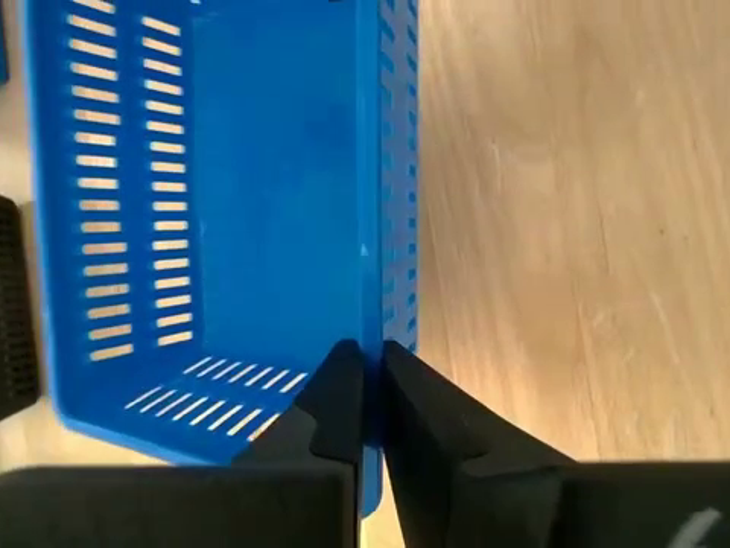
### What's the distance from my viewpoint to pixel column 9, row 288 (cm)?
~28.0cm

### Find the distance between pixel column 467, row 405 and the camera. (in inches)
~2.9in

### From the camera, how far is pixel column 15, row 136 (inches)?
~11.7in

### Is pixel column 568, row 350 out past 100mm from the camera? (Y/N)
Y

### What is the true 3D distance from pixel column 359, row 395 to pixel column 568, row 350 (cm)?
~11.8cm

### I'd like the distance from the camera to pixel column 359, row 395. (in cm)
~7.7cm

